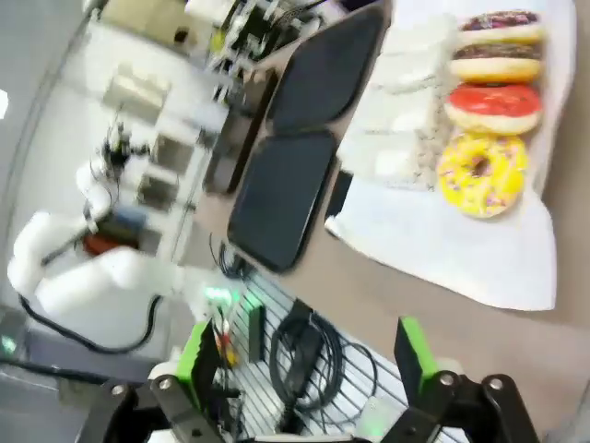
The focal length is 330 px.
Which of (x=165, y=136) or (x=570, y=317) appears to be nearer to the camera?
(x=570, y=317)

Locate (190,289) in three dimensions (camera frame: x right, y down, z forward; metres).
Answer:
(-0.332, 0.192, 1.005)

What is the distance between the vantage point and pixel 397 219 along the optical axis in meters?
0.373

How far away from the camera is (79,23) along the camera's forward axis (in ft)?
9.392

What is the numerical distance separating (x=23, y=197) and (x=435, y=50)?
14.271ft

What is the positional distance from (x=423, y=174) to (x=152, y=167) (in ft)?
12.744

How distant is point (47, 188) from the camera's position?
3.154 m

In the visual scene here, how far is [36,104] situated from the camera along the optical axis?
9.307ft

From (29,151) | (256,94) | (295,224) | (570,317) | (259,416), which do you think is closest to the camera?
(570,317)

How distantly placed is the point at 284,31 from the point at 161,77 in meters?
1.569

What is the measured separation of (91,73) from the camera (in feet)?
10.289

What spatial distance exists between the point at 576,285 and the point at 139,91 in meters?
4.208

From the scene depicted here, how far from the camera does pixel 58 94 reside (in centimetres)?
300.7

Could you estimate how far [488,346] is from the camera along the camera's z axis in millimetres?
251

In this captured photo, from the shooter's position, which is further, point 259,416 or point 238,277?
point 238,277

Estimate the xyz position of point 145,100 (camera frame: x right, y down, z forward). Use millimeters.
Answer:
(-1792, -1522, 3500)

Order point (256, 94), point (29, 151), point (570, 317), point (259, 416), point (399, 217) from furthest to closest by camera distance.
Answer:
point (29, 151)
point (256, 94)
point (259, 416)
point (399, 217)
point (570, 317)

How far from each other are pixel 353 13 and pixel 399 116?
42.7 cm

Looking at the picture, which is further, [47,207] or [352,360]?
[47,207]

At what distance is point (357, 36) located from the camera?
0.577m

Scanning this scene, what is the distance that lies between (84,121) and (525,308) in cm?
422.4

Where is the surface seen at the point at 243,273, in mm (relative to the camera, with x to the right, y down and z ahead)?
(-160, 140, 1016)

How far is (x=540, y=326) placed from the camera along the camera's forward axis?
0.216 m
